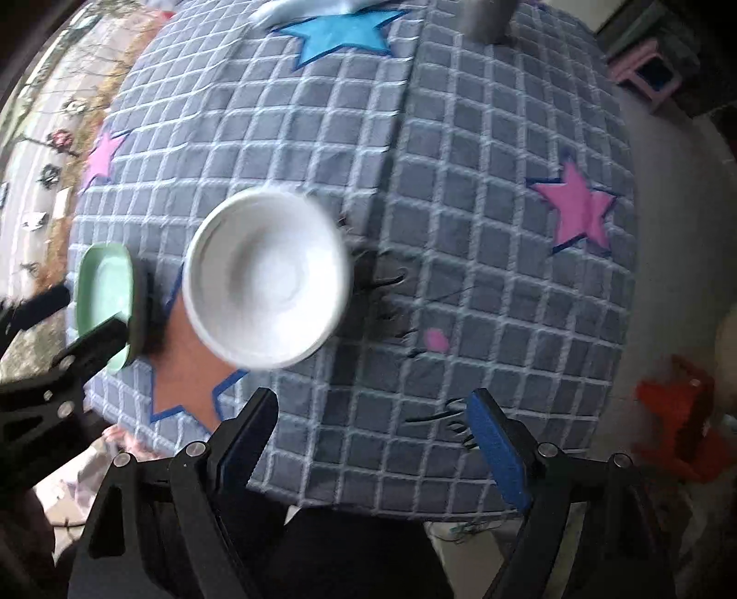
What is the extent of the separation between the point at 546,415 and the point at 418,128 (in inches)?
12.04

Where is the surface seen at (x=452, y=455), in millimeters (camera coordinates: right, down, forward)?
(79, 138, 249)

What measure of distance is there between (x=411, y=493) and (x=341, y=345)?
170 millimetres

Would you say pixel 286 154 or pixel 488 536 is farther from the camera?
pixel 488 536

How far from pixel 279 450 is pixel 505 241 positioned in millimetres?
292

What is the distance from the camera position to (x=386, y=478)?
0.25m

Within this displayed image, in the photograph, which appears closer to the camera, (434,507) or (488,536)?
(434,507)

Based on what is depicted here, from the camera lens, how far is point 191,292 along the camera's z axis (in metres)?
0.19

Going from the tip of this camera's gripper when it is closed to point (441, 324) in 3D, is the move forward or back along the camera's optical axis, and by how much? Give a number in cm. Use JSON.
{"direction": "forward", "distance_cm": 10.7}

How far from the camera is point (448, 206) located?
8.87 inches

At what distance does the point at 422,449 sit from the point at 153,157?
0.44 metres

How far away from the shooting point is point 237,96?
0.21 meters

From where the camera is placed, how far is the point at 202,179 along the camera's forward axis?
0.741ft

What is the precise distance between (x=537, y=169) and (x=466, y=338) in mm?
183

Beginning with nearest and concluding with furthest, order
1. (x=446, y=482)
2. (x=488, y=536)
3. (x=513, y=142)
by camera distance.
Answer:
(x=513, y=142)
(x=446, y=482)
(x=488, y=536)

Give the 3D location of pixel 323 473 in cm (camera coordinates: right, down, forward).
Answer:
(-4.8, 15.6, 24.7)

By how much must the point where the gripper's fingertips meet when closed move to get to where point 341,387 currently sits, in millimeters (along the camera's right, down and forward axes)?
(-27, 27, 114)

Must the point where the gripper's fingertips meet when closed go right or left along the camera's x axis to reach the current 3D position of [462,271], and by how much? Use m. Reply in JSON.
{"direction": "right", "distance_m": 0.076}

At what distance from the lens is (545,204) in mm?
221

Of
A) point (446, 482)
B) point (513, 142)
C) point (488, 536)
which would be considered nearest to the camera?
point (513, 142)

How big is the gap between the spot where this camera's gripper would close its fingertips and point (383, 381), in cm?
11.6

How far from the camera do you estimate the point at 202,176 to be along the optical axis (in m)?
0.23

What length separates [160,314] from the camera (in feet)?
0.79

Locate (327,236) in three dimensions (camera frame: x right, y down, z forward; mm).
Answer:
(-29, -53, 183)

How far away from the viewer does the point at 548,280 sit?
0.23 metres

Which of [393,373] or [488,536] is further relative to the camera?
[488,536]

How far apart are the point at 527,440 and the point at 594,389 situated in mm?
253
